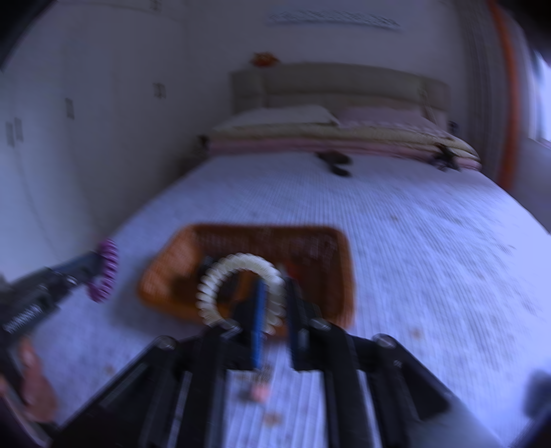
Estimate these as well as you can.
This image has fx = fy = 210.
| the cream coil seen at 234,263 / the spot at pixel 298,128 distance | 1.085 meters |
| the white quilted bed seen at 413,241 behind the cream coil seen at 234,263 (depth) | 0.248 meters |
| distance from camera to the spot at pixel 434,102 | 1.129 meters |
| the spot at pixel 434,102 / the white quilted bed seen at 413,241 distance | 1.660 meters |
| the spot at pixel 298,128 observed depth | 1.046 meters |
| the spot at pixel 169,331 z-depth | 0.254 meters |
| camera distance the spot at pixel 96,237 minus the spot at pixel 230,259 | 0.819 meters |
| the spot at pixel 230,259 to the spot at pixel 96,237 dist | 1.335 meters |
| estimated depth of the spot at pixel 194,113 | 1.763 meters |
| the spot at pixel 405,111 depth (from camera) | 1.039 meters |
